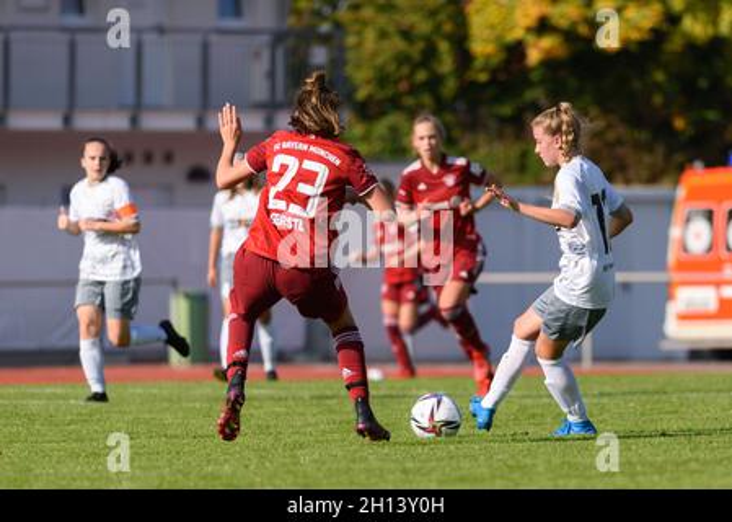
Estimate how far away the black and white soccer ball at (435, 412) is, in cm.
1144.5
